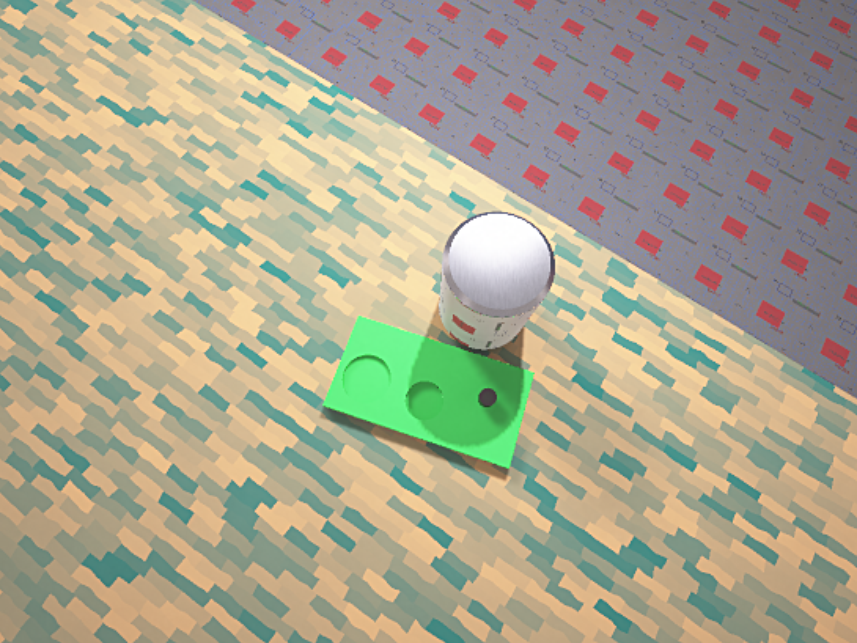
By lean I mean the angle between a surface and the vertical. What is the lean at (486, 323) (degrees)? 1
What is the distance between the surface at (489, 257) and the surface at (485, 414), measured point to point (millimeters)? 134
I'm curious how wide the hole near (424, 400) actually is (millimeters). 30
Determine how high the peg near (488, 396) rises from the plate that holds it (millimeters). 13
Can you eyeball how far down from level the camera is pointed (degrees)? 75
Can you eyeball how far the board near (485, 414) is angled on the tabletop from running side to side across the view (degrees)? 19
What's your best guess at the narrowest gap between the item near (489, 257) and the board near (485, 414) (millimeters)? 5
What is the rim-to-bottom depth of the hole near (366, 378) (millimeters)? 5
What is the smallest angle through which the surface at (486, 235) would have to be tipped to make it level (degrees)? 0
